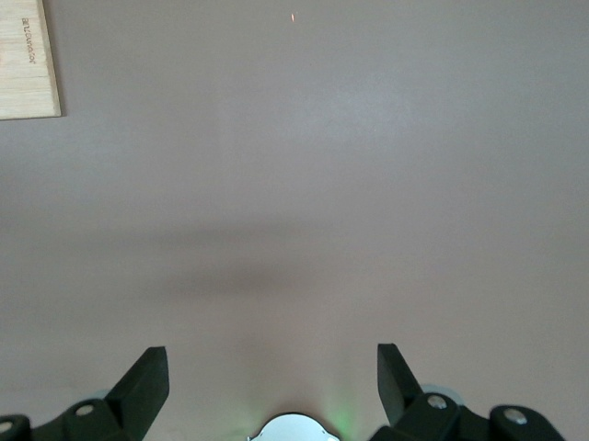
**Question:** Tell me whether the spot at (x=218, y=218) is closer to the camera than the spot at (x=451, y=424). (yes/no)
**Answer:** no

**Question:** Estimate the distance that separates the spot at (x=328, y=316) and the spot at (x=210, y=243). Give it in mm.
**Answer:** 260 mm

**Question:** What distance separates the spot at (x=218, y=218) from the spot at (x=257, y=264) (mm)?
**Answer:** 110 mm

